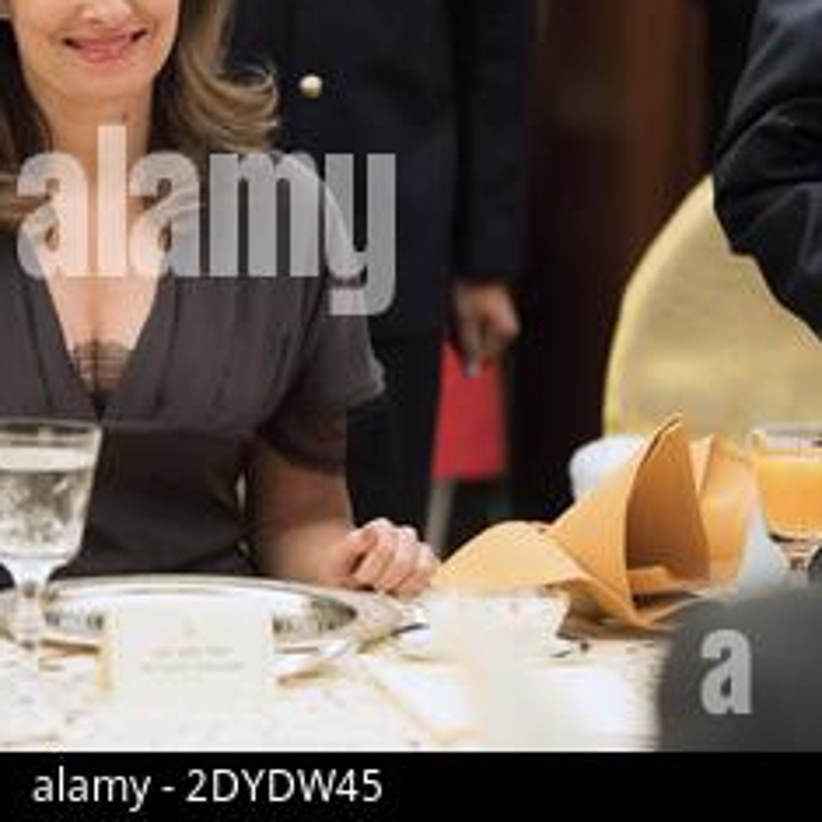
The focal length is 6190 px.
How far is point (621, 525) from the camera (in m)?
4.777
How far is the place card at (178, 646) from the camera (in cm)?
400.0
